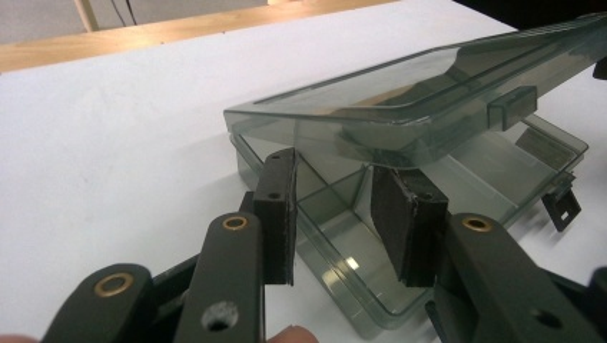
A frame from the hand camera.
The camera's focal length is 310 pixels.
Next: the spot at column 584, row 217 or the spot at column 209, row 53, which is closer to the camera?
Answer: the spot at column 584, row 217
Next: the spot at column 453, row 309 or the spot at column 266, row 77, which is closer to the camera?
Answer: the spot at column 453, row 309
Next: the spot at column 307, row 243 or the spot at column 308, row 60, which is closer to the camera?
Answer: the spot at column 307, row 243
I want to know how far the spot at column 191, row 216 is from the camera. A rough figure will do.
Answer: 18 centimeters
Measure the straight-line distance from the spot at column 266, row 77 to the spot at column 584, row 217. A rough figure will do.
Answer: 27 centimeters
